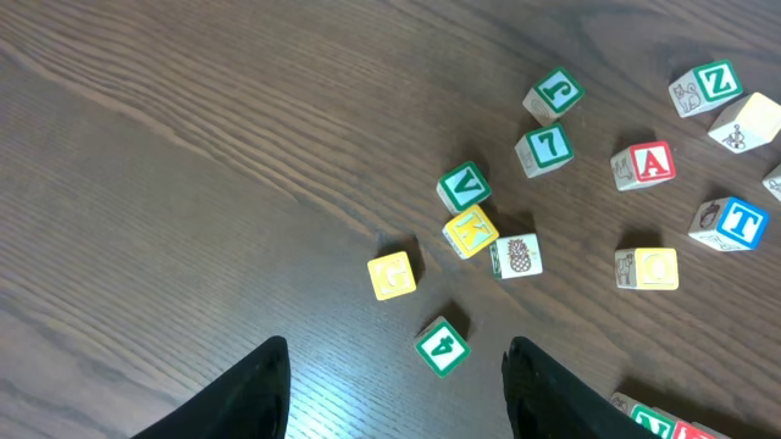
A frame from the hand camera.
### What depth would a depth sensor at the camera report for the yellow cube @ (x=391, y=274)? A rough figure will do.
about 0.29 m

### need width of the yellow cube @ (x=391, y=274)
A rough figure will do.
about 0.03 m

